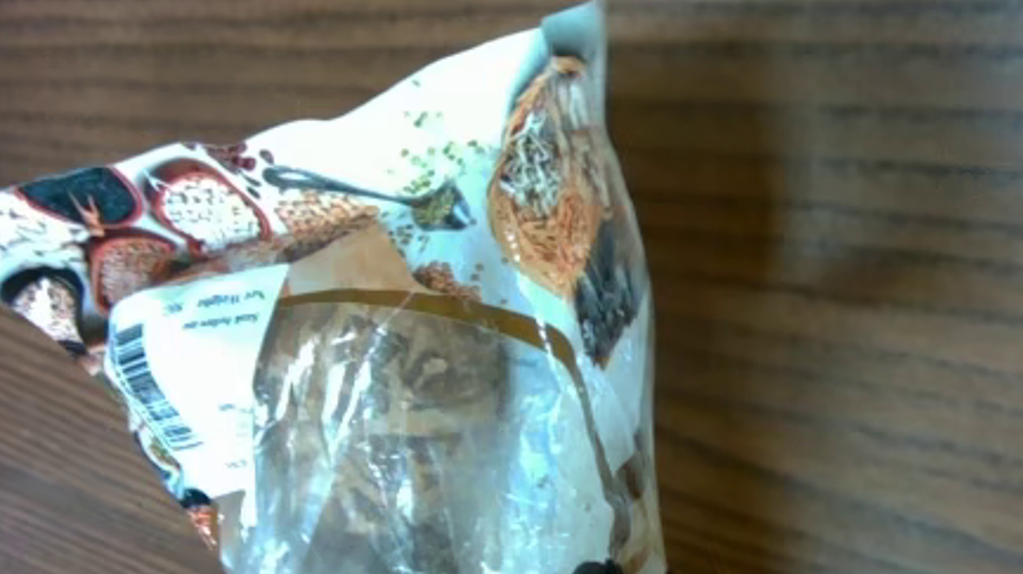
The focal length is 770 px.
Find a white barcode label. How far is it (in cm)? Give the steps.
Pixel: (190, 327)
Endpoints: (107, 357), (251, 381)
Apparent size = √((251 − 107)² + (381 − 357)²) = 146 px
Real size ≈ 2.4 cm
Depth = focal length × real size / apparent size = 770 × 2.4 / 146 = 12.7 cm
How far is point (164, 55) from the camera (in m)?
0.16
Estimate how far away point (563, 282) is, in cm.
9.2
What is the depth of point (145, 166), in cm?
12.0
